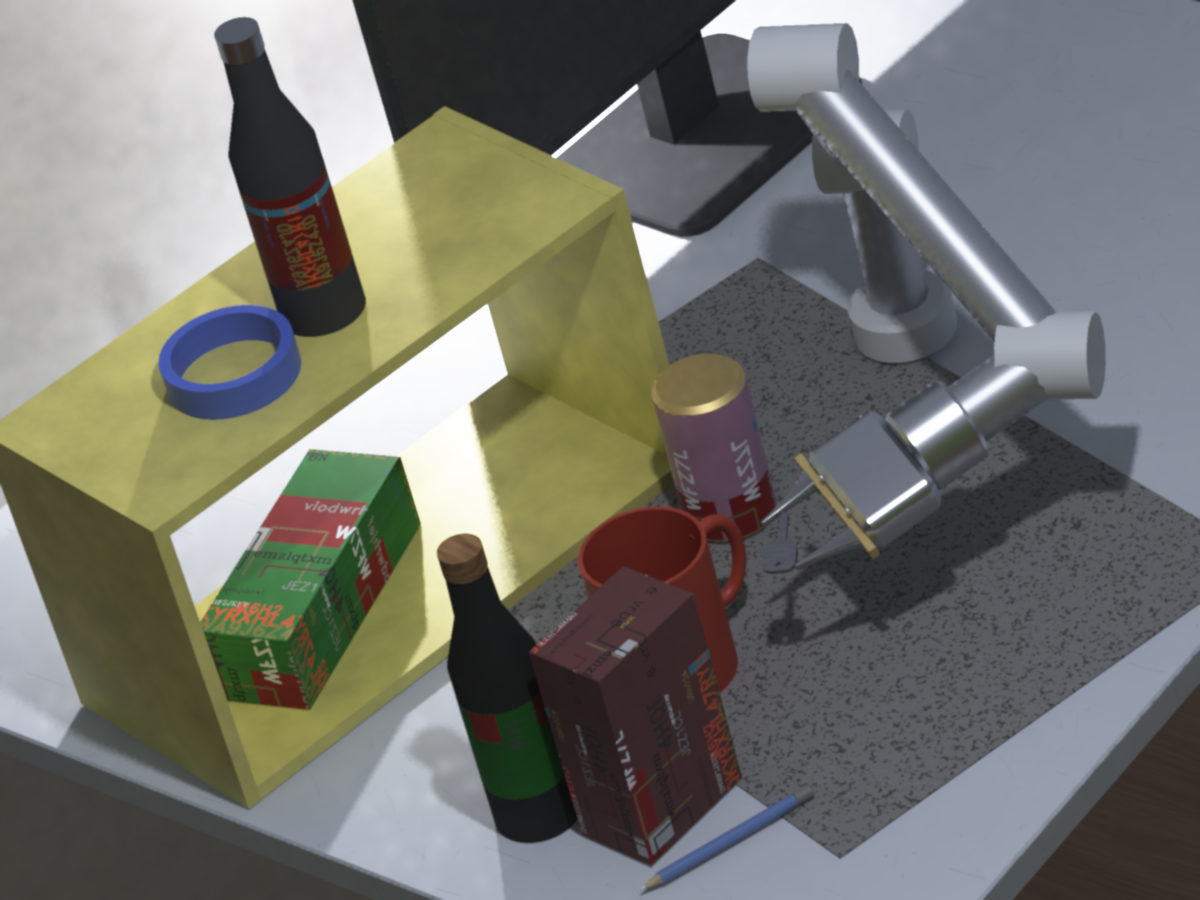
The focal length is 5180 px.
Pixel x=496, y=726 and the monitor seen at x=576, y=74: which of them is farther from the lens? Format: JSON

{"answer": "monitor seen at x=576, y=74"}

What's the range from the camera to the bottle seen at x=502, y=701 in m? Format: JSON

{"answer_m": 3.33}

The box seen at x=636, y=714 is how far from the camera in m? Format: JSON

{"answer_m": 3.30}

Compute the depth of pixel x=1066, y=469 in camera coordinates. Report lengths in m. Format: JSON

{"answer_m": 3.59}

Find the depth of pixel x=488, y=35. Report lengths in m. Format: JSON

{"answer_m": 3.77}

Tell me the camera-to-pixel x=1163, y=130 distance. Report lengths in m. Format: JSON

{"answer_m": 3.88}

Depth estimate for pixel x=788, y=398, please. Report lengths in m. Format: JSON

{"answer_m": 3.72}

